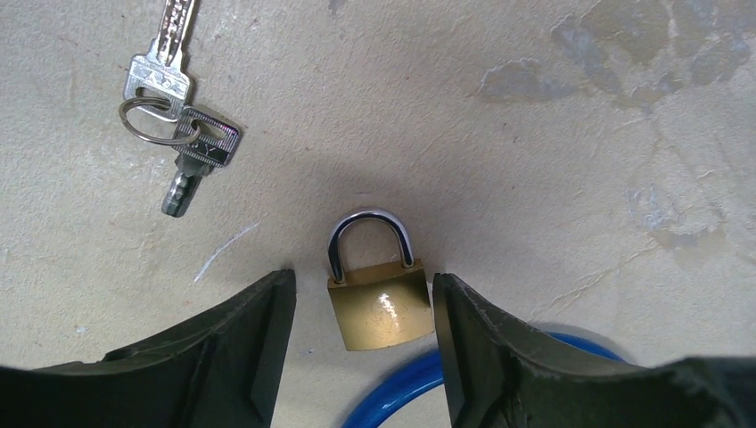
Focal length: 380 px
In a Cartesian frame with y pointing up over the image, would subtracting the y of the brass padlock from the y of the silver shackle give a positive or negative number?
positive
Consider two statements: the brass padlock is to the right of the key @ column 156, row 70, and the brass padlock is to the left of the key @ column 156, row 70. Which statement fails, the first claim or the second claim?
the second claim
If a loop walks image rows from top to bottom, which of the silver shackle or the key @ column 156, row 70 does it hit first?
the key
Seen from the camera, is the motion left or right when the hand shifts sideways from where the key @ column 156, row 70 is to where the brass padlock is?
right
